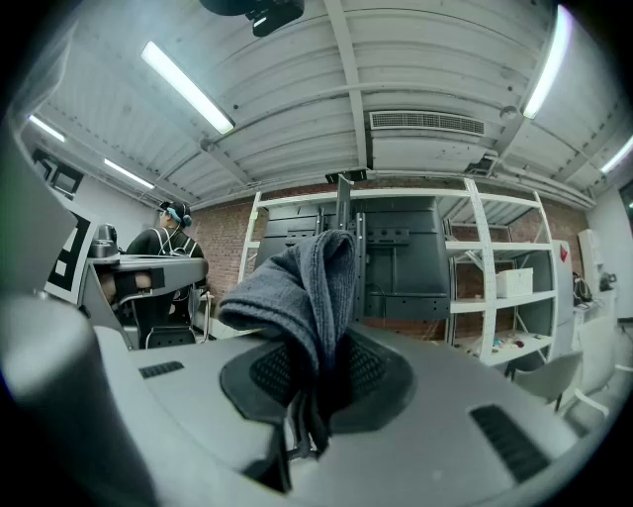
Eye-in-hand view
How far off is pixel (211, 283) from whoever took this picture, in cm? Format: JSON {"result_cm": 235}
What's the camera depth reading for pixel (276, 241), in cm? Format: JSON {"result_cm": 102}
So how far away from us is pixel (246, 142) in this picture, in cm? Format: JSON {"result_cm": 178}
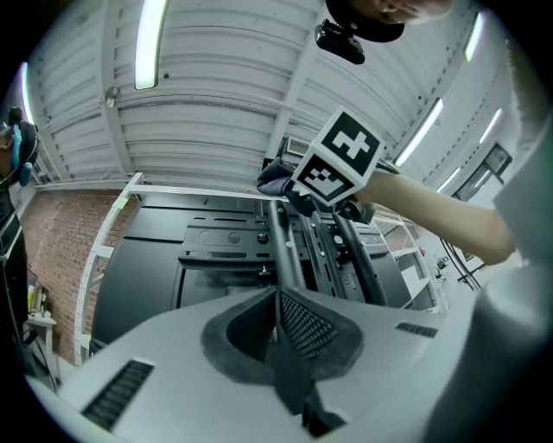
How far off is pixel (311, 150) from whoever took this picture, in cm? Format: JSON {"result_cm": 11}
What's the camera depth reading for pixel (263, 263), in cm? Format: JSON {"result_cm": 28}
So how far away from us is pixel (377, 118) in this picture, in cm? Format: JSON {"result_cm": 124}
